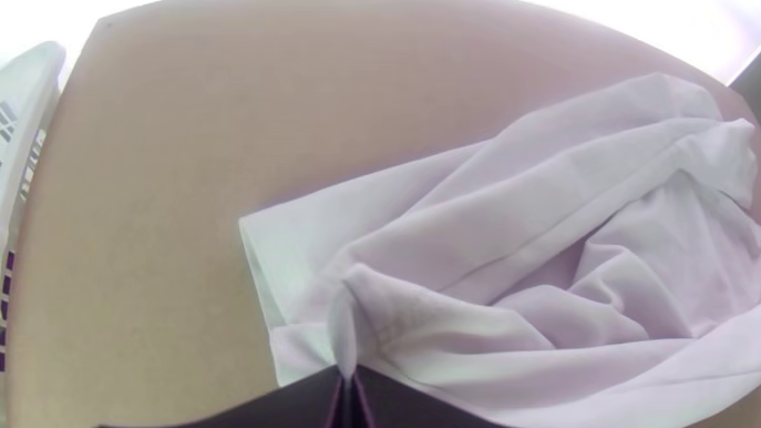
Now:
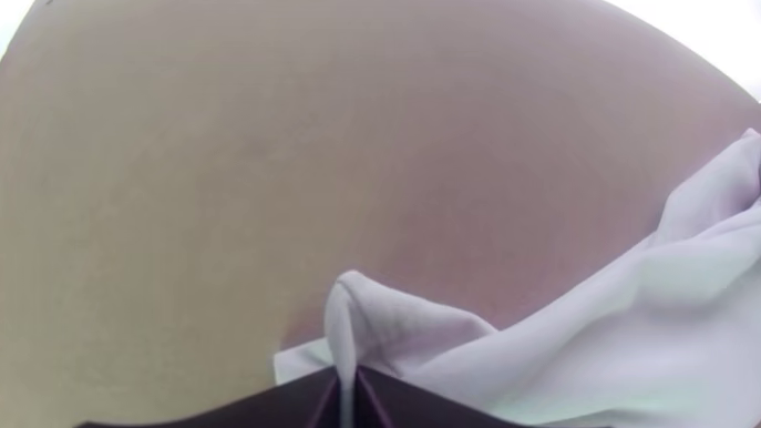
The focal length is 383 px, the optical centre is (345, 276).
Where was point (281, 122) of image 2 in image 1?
[258, 86]
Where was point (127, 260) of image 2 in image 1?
[170, 151]
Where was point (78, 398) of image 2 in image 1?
[129, 221]
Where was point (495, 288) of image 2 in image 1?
[375, 157]
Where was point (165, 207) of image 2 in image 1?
[193, 127]
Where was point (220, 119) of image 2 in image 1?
[225, 86]
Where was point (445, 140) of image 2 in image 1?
[350, 89]
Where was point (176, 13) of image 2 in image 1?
[199, 34]
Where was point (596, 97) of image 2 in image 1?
[474, 60]
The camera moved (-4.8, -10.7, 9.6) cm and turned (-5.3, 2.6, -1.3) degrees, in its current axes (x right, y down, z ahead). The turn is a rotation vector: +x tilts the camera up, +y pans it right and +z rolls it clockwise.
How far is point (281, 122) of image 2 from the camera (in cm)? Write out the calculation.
In image 1: (258, 86)
Lens distortion: too large to triangulate
Depth ≈ 15.0 cm
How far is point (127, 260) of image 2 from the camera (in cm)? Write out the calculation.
In image 1: (170, 151)
Lens distortion: too large to triangulate
Depth ≈ 13.0 cm
